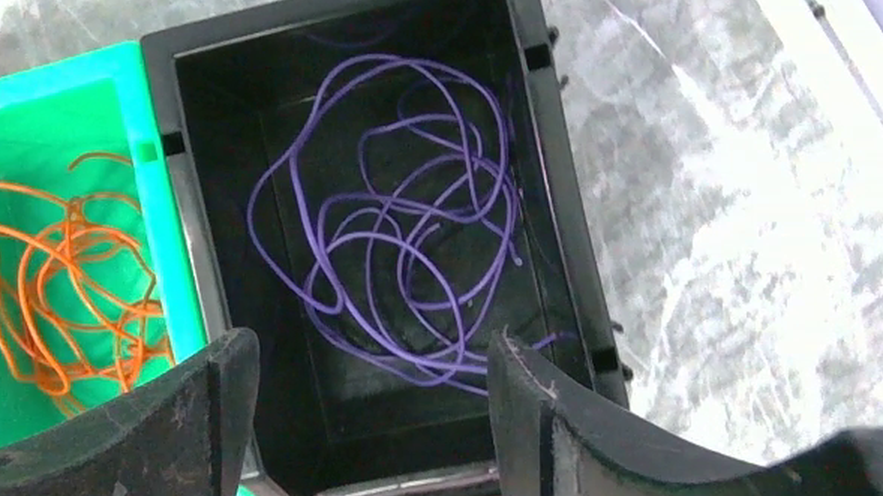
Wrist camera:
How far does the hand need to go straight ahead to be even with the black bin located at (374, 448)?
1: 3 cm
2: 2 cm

1

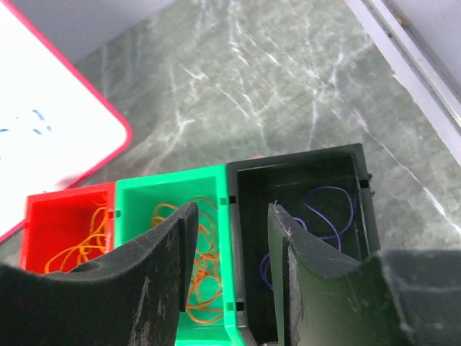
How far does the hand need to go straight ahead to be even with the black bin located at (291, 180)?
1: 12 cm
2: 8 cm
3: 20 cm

1

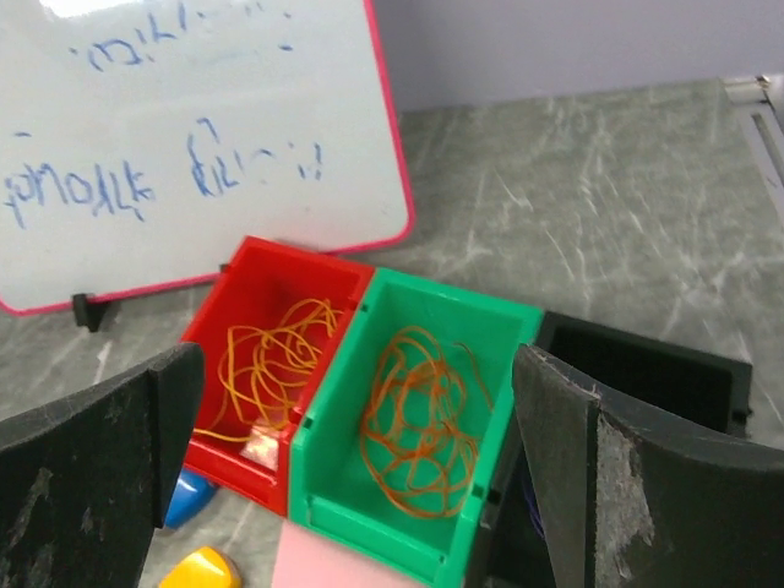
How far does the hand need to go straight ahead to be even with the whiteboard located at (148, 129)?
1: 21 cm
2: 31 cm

2

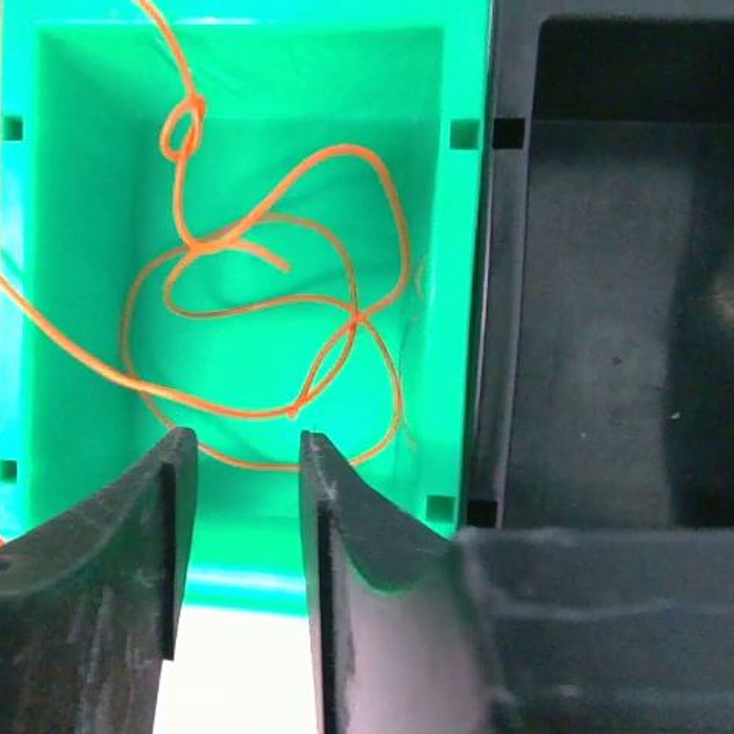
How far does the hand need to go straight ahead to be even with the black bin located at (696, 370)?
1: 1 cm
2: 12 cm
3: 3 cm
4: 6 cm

4

